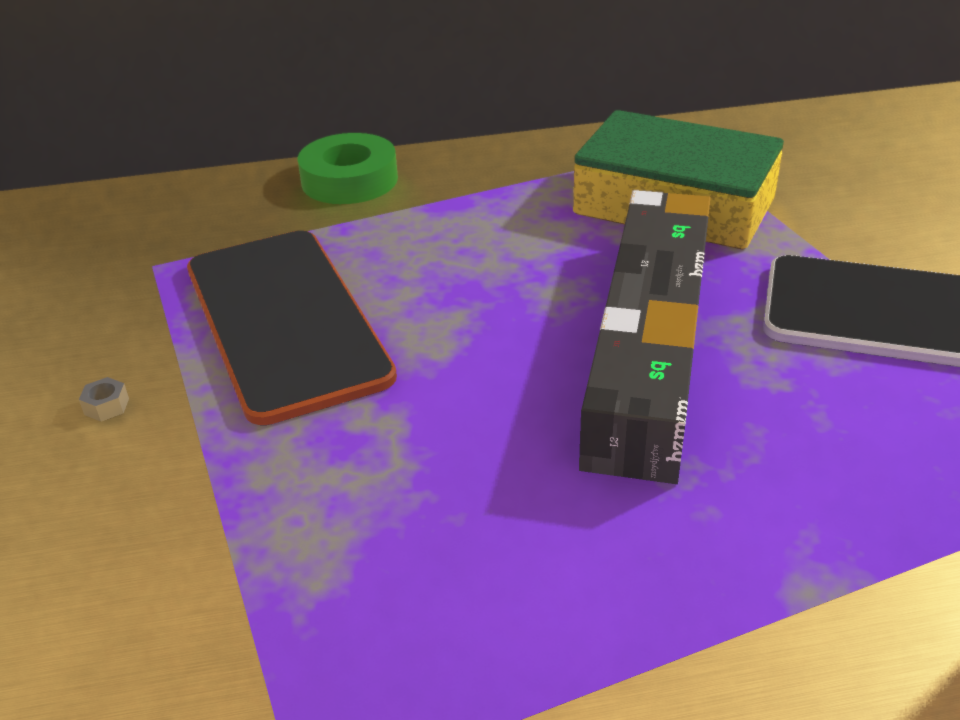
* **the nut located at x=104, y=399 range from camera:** 19.2 inches.
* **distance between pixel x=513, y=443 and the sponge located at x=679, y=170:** 8.5 inches.
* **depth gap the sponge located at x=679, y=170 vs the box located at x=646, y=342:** 4.8 inches.
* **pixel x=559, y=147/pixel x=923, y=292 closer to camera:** Pixel x=923, y=292.
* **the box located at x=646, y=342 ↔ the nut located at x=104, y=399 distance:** 10.3 inches.
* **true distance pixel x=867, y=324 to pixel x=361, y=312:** 10.4 inches.
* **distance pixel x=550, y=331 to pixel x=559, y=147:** 8.5 inches.
